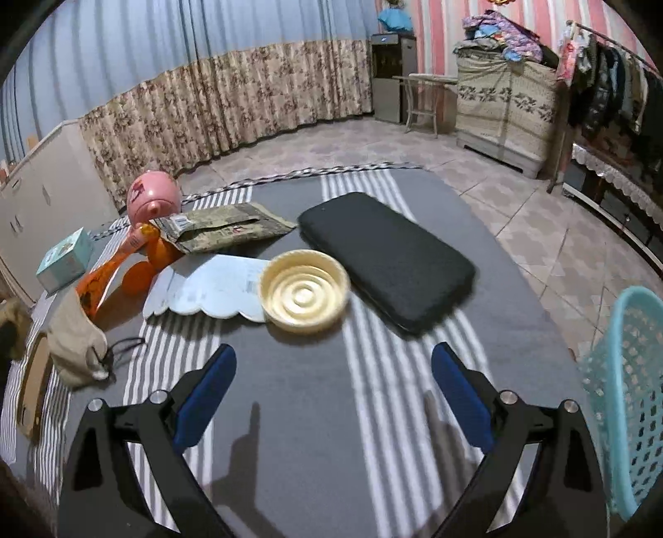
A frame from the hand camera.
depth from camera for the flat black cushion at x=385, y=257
7.2 in
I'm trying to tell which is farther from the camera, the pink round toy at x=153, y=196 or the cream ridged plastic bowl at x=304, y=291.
the pink round toy
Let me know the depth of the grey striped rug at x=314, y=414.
4.9 in
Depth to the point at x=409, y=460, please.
4.0 in
